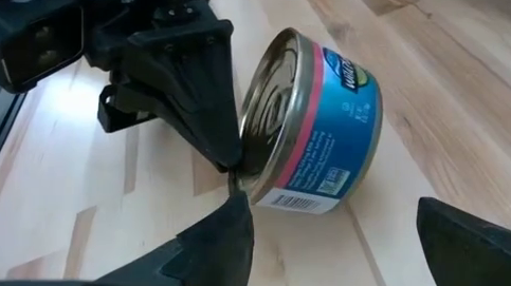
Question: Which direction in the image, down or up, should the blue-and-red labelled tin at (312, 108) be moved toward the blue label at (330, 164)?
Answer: down

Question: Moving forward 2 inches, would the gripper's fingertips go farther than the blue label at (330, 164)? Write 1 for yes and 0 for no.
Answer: 1

